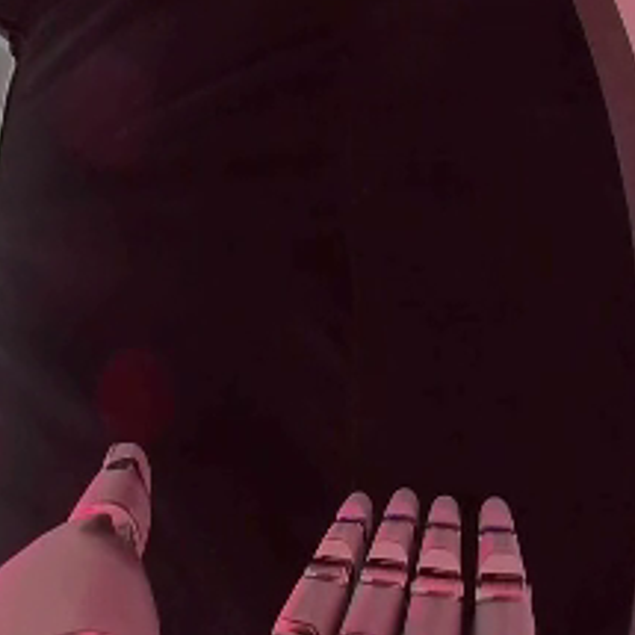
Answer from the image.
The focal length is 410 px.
In camera coordinates, the point at <311, 276> has a depth of 0.725 m.
The estimated depth of the point at <479, 134> from the camera is 0.679 m.
The z-distance from the camera to the point at <536, 349> is 0.600 m.
The z-distance from the camera to the point at <400, 172> is 0.709 m.
In camera coordinates, the point at <494, 33> has a depth of 0.701 m.
Between the point at <87, 429> and the point at <305, 444>, the greater distance from the camera belongs to the point at <87, 429>.
